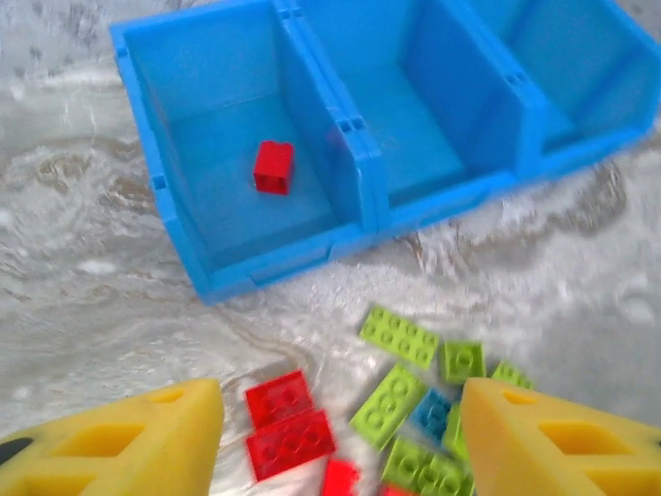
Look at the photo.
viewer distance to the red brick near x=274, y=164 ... 383 mm
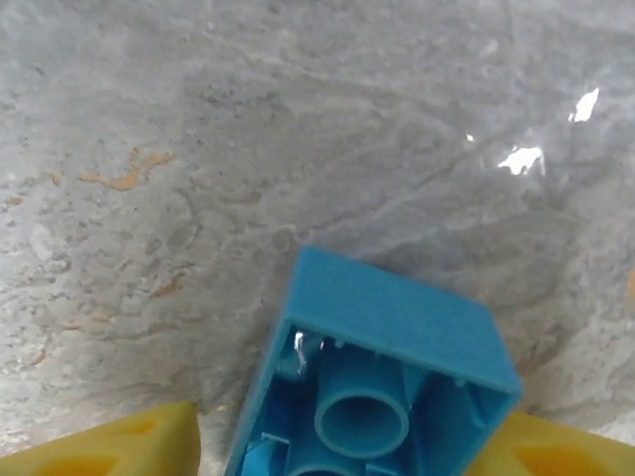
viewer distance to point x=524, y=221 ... 74 mm
